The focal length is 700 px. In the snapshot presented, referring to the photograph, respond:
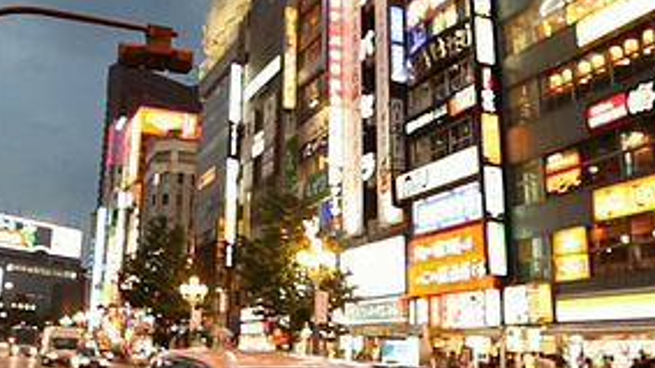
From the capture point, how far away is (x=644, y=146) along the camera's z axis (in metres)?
25.9

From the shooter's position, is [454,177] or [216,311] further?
[216,311]

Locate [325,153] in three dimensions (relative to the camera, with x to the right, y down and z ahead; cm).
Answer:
(-24, -201, 4691)

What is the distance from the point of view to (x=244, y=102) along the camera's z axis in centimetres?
6386

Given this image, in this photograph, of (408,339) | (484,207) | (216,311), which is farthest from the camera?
(216,311)

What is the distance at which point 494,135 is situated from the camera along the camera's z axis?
31706 millimetres

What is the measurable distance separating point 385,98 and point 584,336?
15599 mm

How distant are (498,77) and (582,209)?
8.07 metres

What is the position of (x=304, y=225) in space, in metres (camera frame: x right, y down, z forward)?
(-1.15, 1.97, 33.03)

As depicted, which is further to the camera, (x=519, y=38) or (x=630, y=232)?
(x=519, y=38)

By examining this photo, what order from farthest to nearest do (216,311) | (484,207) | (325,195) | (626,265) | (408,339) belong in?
1. (216,311)
2. (325,195)
3. (408,339)
4. (484,207)
5. (626,265)

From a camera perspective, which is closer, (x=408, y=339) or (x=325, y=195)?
(x=408, y=339)

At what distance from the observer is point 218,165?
68.0 meters

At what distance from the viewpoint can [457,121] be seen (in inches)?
1344

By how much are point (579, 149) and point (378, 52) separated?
518 inches

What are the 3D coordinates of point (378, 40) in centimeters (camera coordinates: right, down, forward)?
(267, -773, 3801)

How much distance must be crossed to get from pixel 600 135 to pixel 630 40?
3677mm

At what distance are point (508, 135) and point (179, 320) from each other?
34590 mm

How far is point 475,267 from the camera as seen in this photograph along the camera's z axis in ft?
102

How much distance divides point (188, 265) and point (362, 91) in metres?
26.0

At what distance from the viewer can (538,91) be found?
3118 cm

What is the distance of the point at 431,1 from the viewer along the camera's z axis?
3707 cm

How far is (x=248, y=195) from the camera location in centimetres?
5905
